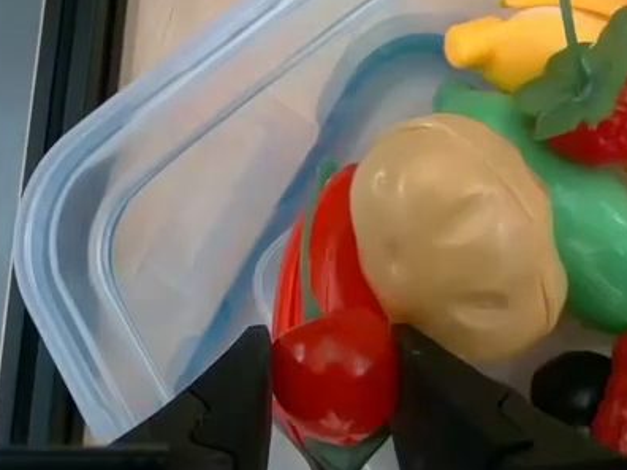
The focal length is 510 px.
Tell me the distance between the camera and the small red tomato at (331, 372).
A: 0.087 m
B: 0.144 m
A: 0.087 m
Is the tan potato at (456, 235) less than 0.2 m away from where the picture was taken?
A: No
B: Yes
B: Yes
Need depth of point (510, 394) from the camera.
A: 0.074 m
B: 0.125 m
C: 0.026 m
D: 0.044 m
A: 0.074 m
